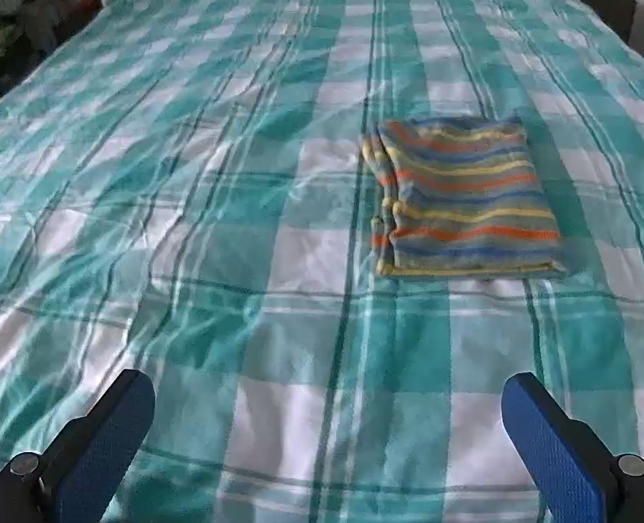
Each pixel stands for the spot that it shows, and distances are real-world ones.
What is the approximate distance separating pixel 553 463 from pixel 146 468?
0.957 ft

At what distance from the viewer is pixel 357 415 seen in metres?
0.296

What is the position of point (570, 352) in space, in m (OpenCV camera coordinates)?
(0.208, 0.077, 0.304)

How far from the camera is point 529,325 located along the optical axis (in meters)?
0.325

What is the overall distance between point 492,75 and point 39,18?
2.207m

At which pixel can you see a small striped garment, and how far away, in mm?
(464,197), 407 mm

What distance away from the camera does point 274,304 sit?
369 mm

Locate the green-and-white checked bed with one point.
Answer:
[222, 226]

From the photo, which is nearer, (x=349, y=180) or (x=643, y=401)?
(x=643, y=401)

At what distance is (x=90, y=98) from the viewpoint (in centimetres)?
77.5

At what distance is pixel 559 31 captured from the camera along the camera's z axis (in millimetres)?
773

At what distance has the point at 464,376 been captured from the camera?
305 mm

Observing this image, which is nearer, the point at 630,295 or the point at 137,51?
the point at 630,295

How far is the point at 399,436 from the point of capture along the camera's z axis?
283mm

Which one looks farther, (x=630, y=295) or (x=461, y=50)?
(x=461, y=50)

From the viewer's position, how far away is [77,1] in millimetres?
1696

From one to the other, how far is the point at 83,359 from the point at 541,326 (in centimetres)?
41.0

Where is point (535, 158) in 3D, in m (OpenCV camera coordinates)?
(0.270, -0.130, 0.473)

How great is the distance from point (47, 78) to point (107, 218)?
0.873 metres
